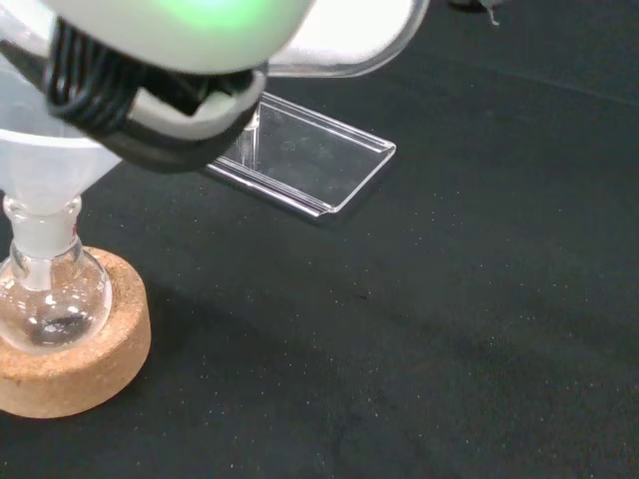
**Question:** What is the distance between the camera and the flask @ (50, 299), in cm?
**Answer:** 24

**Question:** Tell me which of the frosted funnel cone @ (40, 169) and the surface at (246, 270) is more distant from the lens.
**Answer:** surface at (246, 270)

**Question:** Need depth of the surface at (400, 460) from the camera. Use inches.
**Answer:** 10

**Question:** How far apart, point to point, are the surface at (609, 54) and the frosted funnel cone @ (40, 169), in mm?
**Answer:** 589

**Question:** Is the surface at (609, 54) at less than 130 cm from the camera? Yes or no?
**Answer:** Yes.

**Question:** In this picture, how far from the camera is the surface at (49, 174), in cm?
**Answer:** 18

